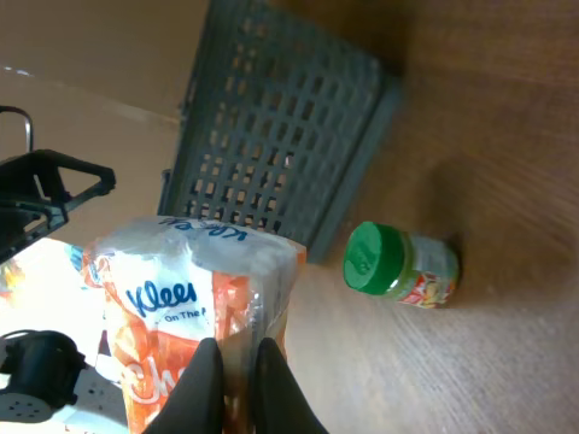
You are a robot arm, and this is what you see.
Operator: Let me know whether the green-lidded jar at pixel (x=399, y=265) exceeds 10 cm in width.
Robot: No.
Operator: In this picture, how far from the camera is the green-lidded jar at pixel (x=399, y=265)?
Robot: Approx. 33.6 cm.
